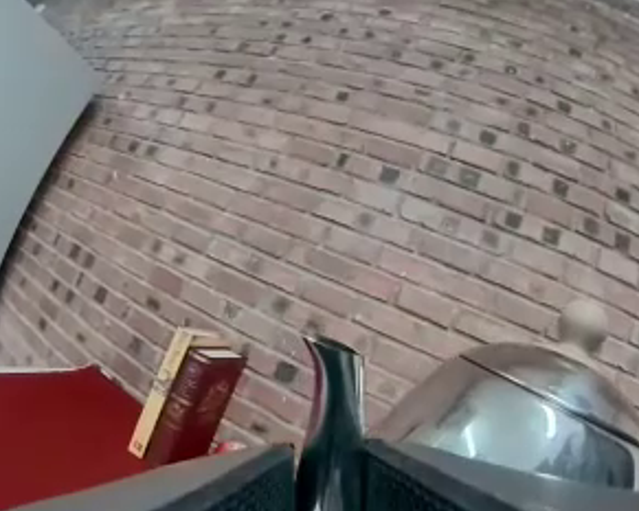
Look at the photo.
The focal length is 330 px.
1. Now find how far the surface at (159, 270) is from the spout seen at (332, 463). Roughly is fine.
Somewhere around 75 centimeters.
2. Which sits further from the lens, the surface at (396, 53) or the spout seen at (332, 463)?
The surface at (396, 53) is the farther one.
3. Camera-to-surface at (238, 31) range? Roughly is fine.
About 94 centimeters.
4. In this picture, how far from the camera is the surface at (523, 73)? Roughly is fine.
Maybe 72 centimeters.
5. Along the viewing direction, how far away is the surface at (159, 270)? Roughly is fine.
It's 74 centimeters away.
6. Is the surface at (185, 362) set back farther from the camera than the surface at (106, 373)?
No
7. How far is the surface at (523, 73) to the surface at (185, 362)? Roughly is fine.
Estimated: 100 centimeters.
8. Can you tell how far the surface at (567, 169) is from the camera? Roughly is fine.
63 centimeters.
